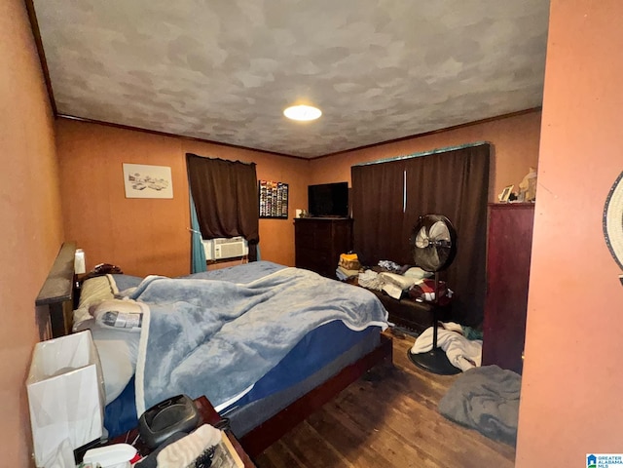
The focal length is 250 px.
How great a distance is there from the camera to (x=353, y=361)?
191cm

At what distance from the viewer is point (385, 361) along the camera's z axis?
2273mm

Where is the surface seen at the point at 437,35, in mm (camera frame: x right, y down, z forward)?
(683, -1074, 1372)

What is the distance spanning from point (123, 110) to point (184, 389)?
254 cm

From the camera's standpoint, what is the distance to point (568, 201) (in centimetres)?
86

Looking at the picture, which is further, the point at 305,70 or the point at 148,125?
the point at 148,125

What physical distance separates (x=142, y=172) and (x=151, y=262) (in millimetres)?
1099

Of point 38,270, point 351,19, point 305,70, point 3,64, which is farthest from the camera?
point 305,70

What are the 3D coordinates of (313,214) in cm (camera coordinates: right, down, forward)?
(4, -35, 464)

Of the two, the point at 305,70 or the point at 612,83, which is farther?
the point at 305,70

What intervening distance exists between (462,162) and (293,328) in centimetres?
265

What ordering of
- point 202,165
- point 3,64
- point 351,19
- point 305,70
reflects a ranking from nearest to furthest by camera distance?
point 3,64, point 351,19, point 305,70, point 202,165

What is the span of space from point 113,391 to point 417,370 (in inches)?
84.7

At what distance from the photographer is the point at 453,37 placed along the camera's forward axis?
1.39 meters

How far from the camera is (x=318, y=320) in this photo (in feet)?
5.30

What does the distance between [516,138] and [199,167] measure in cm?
371

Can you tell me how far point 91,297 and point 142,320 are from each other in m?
0.73

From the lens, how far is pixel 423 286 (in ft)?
9.29

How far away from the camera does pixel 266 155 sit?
13.7 feet

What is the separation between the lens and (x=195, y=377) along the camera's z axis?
3.89 ft

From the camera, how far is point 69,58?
60.9 inches

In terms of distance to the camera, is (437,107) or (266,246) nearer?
(437,107)

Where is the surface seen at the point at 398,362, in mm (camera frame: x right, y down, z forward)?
(801, 1177, 2326)
